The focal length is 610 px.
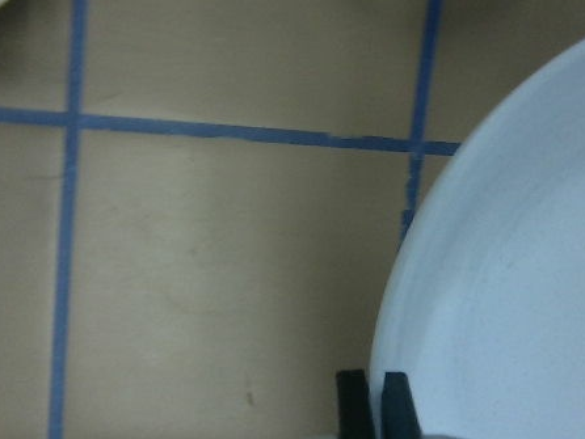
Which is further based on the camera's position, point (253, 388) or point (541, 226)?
point (253, 388)

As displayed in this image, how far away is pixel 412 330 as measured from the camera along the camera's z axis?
0.18m

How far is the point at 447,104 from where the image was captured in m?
0.43

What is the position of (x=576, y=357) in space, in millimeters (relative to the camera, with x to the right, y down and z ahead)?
(93, 45, 196)

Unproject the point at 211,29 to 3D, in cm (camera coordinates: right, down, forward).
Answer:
(-5.6, -13.3, 42.2)

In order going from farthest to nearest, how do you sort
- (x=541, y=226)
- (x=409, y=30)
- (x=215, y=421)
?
(x=215, y=421)
(x=409, y=30)
(x=541, y=226)

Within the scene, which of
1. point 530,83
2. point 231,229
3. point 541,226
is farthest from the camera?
point 231,229

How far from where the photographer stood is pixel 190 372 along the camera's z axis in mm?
479

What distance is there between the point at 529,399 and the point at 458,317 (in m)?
0.04

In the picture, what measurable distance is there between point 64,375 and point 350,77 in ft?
1.02

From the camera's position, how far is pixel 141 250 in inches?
18.01

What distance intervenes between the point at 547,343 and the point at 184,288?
315 millimetres

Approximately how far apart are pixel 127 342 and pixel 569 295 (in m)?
0.36

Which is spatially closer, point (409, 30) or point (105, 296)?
point (409, 30)

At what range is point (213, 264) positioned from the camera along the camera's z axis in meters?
0.46

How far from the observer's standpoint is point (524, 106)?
0.538ft

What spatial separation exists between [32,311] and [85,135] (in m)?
0.14

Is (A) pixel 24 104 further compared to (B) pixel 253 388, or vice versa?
(B) pixel 253 388

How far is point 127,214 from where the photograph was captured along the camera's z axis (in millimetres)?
451

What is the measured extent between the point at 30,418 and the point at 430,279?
41.2 cm

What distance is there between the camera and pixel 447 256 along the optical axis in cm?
18.2

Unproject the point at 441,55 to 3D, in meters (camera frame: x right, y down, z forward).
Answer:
(0.106, -0.117, 0.426)

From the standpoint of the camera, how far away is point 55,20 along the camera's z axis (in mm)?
420
